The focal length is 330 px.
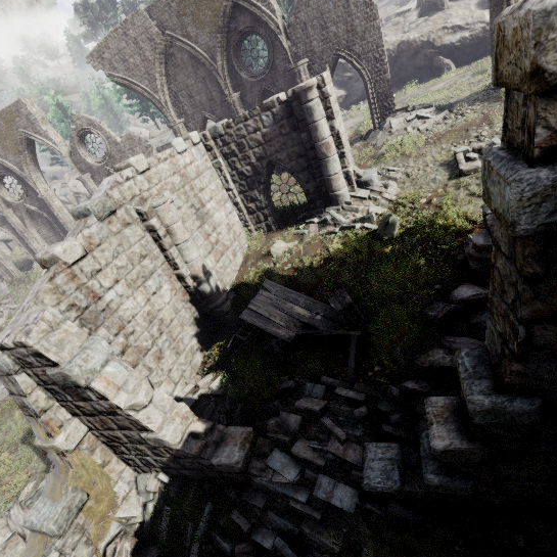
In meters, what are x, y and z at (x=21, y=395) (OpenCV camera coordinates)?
(-4.77, 2.18, 6.02)

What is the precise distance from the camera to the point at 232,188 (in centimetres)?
1363

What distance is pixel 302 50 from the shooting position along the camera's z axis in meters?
16.2

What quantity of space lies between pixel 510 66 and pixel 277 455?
664 centimetres

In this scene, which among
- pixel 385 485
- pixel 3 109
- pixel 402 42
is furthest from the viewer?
pixel 402 42

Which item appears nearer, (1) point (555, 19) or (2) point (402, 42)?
(1) point (555, 19)

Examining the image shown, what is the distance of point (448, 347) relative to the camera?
6475mm

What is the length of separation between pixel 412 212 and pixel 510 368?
8.73m

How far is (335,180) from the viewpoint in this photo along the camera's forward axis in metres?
12.1

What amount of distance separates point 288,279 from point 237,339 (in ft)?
9.03

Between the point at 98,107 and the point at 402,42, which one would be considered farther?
the point at 98,107

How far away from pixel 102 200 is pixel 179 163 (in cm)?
388

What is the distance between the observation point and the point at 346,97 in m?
29.4

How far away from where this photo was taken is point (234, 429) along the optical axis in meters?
6.68

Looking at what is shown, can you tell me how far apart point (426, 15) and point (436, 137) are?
64.6ft

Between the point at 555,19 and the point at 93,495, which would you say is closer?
the point at 555,19

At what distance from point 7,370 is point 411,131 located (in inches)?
641

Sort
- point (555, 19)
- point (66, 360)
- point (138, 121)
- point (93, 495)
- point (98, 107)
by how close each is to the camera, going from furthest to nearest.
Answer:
point (138, 121) > point (98, 107) > point (93, 495) > point (66, 360) > point (555, 19)

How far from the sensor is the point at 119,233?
28.0ft

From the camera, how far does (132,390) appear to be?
611cm

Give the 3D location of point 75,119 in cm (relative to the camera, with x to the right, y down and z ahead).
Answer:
(-1247, -972, 2070)

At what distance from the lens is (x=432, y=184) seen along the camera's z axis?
11646 mm

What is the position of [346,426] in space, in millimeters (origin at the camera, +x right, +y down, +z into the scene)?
(1369, 2971, 6373)
